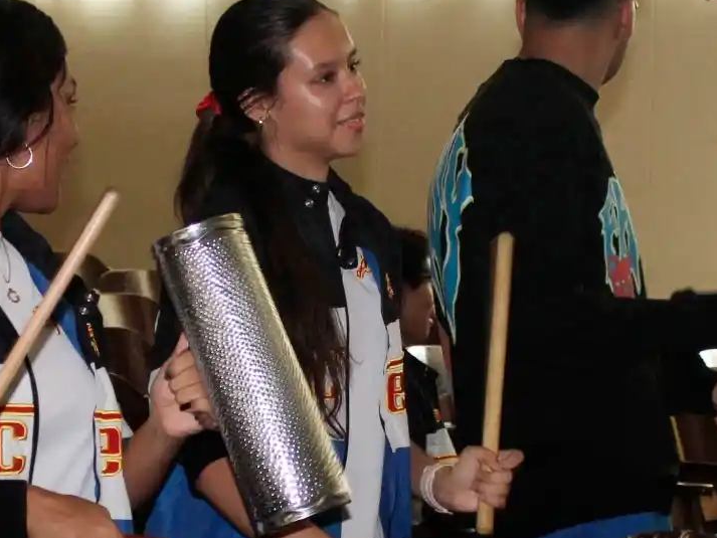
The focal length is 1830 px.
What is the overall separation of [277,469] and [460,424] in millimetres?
904

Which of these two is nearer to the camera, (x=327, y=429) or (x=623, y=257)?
(x=327, y=429)

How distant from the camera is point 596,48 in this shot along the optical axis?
303cm

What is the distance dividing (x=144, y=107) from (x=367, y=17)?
1.32 metres

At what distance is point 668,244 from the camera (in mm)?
7699

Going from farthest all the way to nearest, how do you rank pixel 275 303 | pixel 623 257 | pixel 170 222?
pixel 170 222
pixel 623 257
pixel 275 303

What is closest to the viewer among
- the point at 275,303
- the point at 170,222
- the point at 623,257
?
the point at 275,303

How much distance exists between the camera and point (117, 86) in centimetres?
883

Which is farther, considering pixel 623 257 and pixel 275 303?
pixel 623 257

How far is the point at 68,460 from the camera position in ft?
6.67

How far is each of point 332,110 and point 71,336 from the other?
0.60 meters

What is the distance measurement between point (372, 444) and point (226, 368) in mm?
498

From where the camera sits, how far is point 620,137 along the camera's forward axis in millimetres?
7715

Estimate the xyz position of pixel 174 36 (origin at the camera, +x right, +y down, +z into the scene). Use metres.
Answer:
(-0.87, -1.10, 8.64)

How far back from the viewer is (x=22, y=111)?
2.08 metres

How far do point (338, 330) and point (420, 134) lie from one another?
18.9ft

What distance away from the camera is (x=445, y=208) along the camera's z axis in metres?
2.92

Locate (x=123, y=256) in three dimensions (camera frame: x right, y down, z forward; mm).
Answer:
(-1148, -60, 8867)

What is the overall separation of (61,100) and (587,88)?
1.10 meters

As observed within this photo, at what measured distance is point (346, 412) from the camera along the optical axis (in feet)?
7.98

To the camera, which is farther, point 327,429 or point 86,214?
point 86,214

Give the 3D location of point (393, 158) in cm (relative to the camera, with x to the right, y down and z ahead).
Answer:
(15, -49, 818)

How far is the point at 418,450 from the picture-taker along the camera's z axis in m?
2.65
